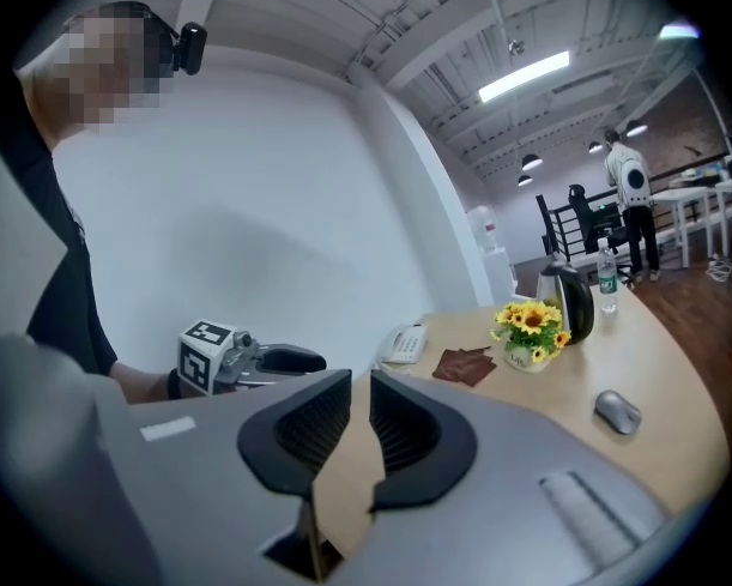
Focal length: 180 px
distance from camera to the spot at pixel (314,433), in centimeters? Around 7.4 centimeters
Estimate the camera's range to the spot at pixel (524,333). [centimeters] Around 34.2 centimeters
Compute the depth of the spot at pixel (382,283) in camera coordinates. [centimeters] Around 90.9 centimeters
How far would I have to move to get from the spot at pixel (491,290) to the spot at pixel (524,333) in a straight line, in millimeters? Around 1448 millimeters
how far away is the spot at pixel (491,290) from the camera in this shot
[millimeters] Around 1526 millimeters
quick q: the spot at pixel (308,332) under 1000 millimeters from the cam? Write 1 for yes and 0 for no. 1
